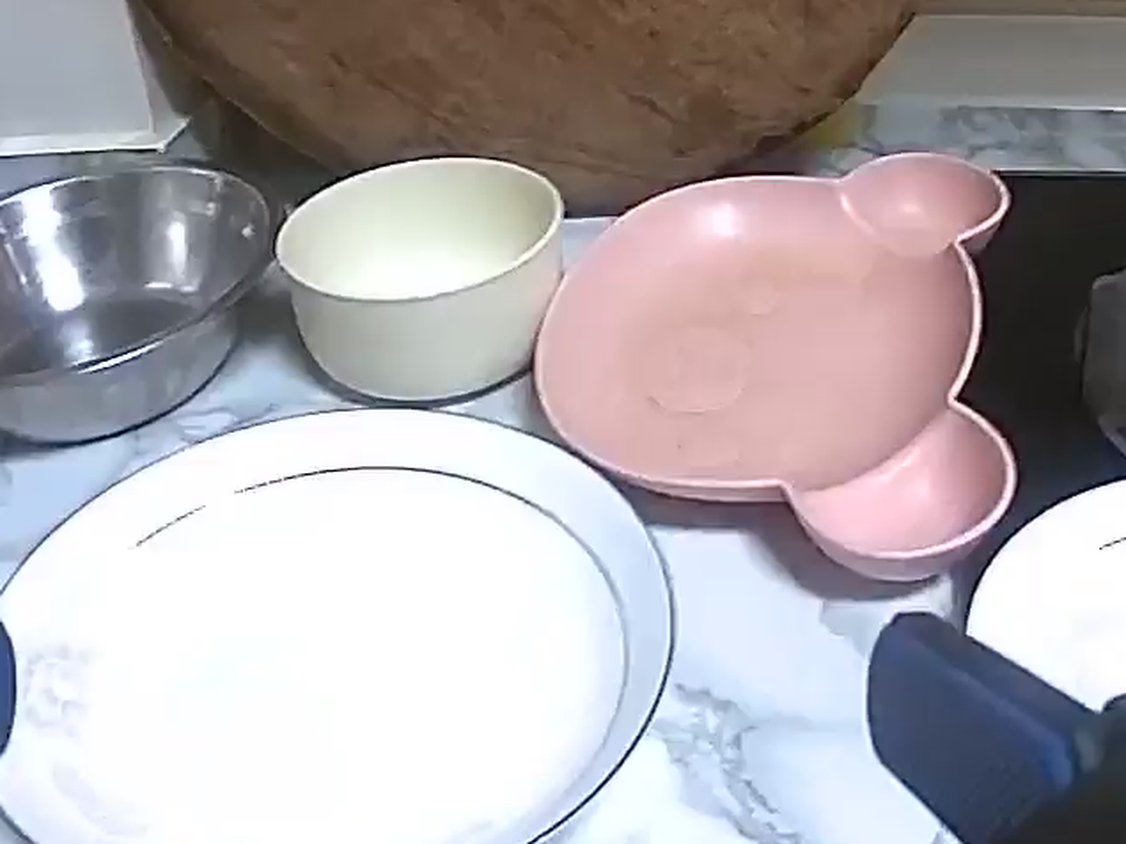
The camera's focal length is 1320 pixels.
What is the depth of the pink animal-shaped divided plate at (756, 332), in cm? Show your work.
Physical size ≈ 15.4 cm
Opposite edges: (536, 379), (968, 365)
Apparent size = √((968 - 536)² + (379 - 365)²) = 432 px
Distance from the camera = focal length × physical size / apparent size = 1320 × 15.4 / 432 = 47.1 cm
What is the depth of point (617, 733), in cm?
34.0
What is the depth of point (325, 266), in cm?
54.7
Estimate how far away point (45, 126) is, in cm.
65.4
